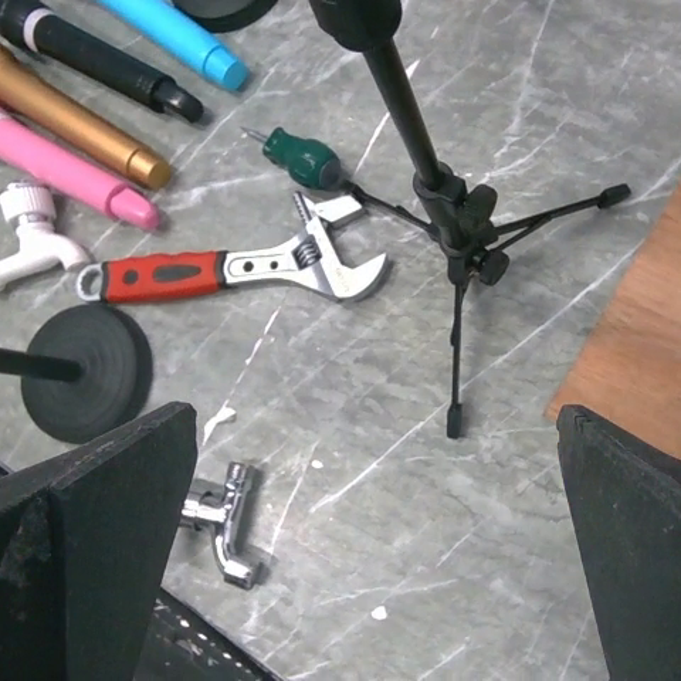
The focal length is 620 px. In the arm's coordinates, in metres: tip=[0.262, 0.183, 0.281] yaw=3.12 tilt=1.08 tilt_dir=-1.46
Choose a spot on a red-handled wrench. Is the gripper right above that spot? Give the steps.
Red-handled wrench: pixel (158, 277)
Where the gripper would land: (490, 442)
Error right in the image: about -0.245 m
Error up in the image: about 0.123 m
Image right, in the arm's axes = (cos(yaw), sin(yaw)) = (cos(3.12), sin(3.12)) = (-1.000, 0.022)
Image up, in the arm's axes = (-sin(yaw), cos(yaw)) = (-0.022, -1.000)
Move = error right * image right + error up * image up = -0.245 * (-1.000, 0.022) + 0.123 * (-0.022, -1.000) = (0.242, -0.128) m
New position = tip + move = (0.262, 0.183) + (0.242, -0.128) = (0.504, 0.055) m
Length of the move = sqrt(0.242^2 + (-0.128)^2) = 0.274 m
Lined up (within 0.02 m)? 0.274 >= 0.02, so no
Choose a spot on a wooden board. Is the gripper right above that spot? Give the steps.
Wooden board: pixel (659, 362)
Where the gripper would land: (490, 442)
Error right in the image: about 0.106 m
Error up in the image: about 0.048 m
Image right, in the arm's axes = (cos(yaw), sin(yaw)) = (cos(3.12), sin(3.12)) = (-1.000, 0.022)
Image up, in the arm's axes = (-sin(yaw), cos(yaw)) = (-0.022, -1.000)
Move = error right * image right + error up * image up = 0.106 * (-1.000, 0.022) + 0.048 * (-0.022, -1.000) = (-0.107, -0.046) m
New position = tip + move = (0.262, 0.183) + (-0.107, -0.046) = (0.155, 0.137) m
Length of the move = sqrt((-0.107)^2 + (-0.046)^2) = 0.116 m
Lined up (within 0.02 m)? 0.116 >= 0.02, so no
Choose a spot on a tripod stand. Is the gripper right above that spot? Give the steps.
Tripod stand: pixel (446, 209)
Where the gripper would land: (490, 442)
Error right in the image: about -0.002 m
Error up in the image: about 0.102 m
Image right, in the arm's axes = (cos(yaw), sin(yaw)) = (cos(3.12), sin(3.12)) = (-1.000, 0.022)
Image up, in the arm's axes = (-sin(yaw), cos(yaw)) = (-0.022, -1.000)
Move = error right * image right + error up * image up = -0.002 * (-1.000, 0.022) + 0.102 * (-0.022, -1.000) = (0.000, -0.102) m
New position = tip + move = (0.262, 0.183) + (0.000, -0.102) = (0.262, 0.081) m
Length of the move = sqrt(0.000^2 + (-0.102)^2) = 0.102 m
Lined up (within 0.02 m)? 0.102 >= 0.02, so no
